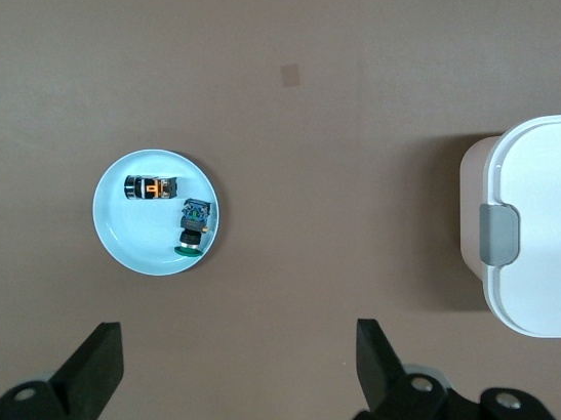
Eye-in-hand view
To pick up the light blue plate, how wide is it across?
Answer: around 7.2 inches
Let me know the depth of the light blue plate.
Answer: around 23.2 inches
